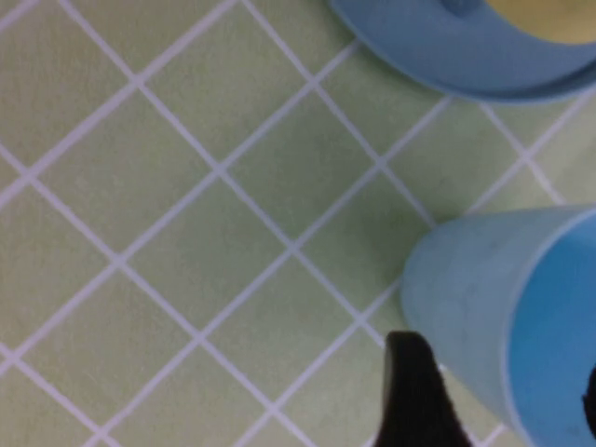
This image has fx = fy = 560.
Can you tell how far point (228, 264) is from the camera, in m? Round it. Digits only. 0.23
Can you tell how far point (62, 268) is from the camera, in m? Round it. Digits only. 0.22
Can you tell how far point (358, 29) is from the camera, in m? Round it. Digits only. 0.24
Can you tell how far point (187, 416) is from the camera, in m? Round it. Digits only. 0.23
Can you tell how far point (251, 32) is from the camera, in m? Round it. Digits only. 0.23
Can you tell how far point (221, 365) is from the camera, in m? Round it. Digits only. 0.23
